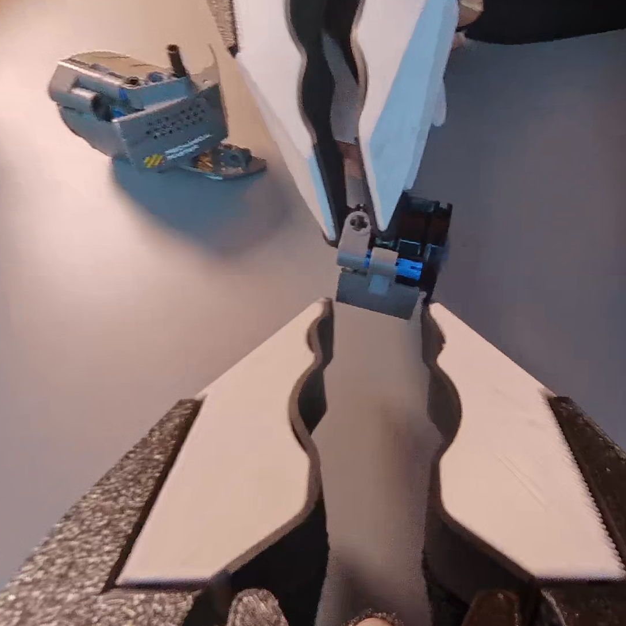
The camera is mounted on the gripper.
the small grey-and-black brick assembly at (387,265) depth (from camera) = 12.9 cm
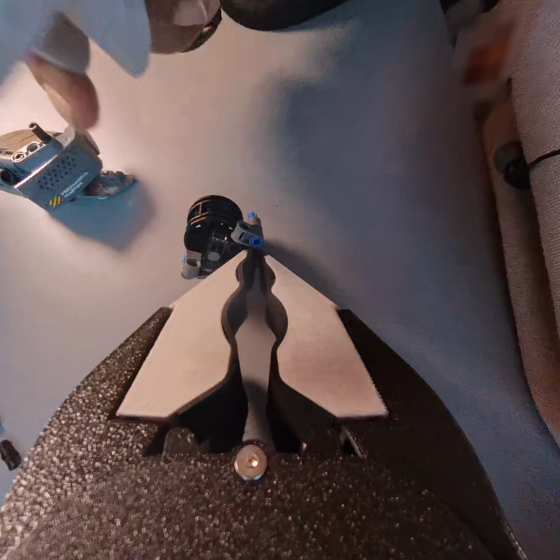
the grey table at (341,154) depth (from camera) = 17.6 cm
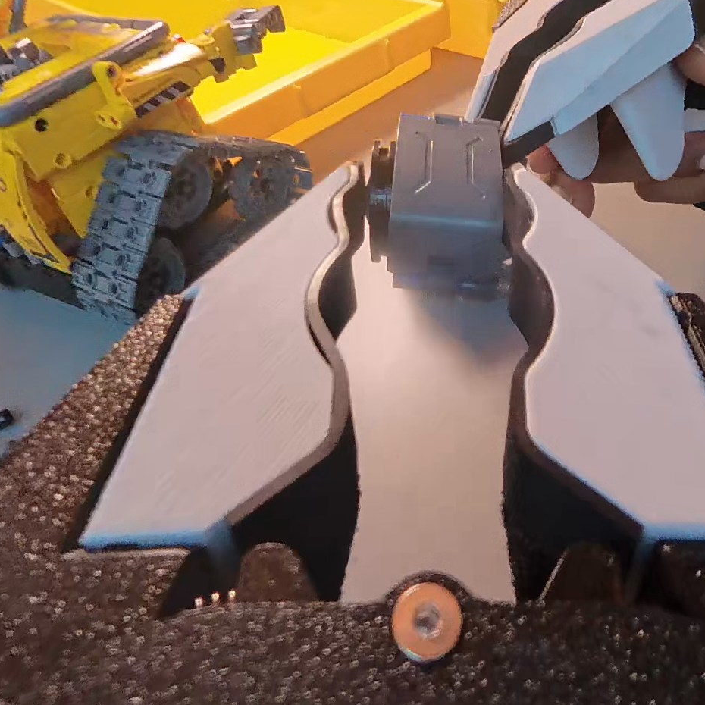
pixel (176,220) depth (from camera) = 29.6 cm
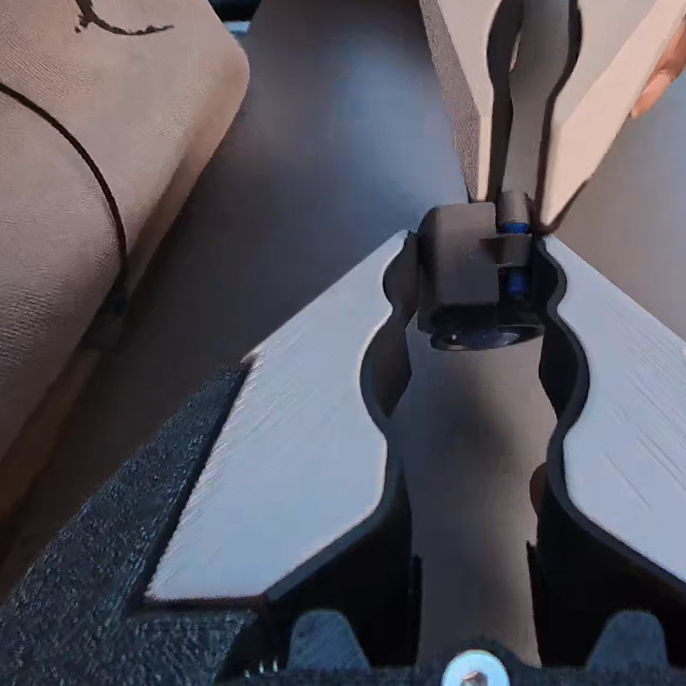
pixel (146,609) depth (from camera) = 7.0 cm
